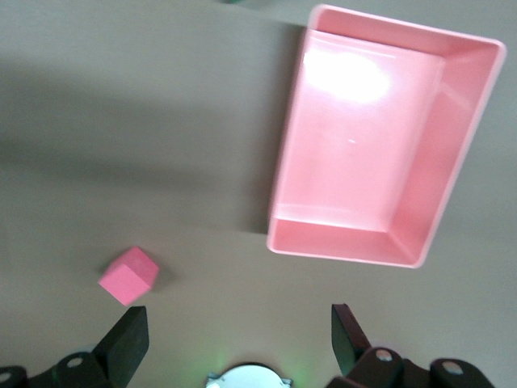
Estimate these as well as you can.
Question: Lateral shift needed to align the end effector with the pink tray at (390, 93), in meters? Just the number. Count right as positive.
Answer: +0.216

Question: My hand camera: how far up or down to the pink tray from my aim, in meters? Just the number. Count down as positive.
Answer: -0.180

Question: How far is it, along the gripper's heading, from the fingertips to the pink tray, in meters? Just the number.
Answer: 0.340

